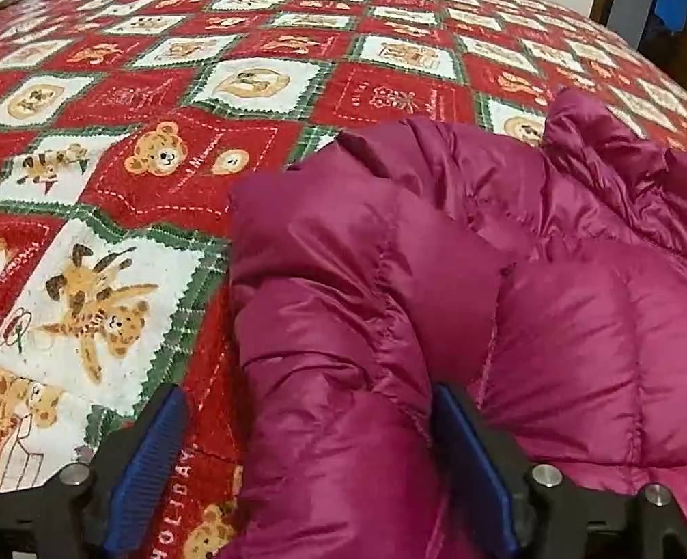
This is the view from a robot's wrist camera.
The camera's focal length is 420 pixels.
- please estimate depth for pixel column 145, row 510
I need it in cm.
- 7.1 cm
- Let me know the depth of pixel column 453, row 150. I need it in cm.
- 17.9 cm
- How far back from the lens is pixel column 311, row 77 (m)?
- 0.271 m
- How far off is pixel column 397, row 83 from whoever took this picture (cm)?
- 27.6 cm
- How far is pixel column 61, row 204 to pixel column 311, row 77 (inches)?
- 7.3 in
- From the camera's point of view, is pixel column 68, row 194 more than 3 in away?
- yes
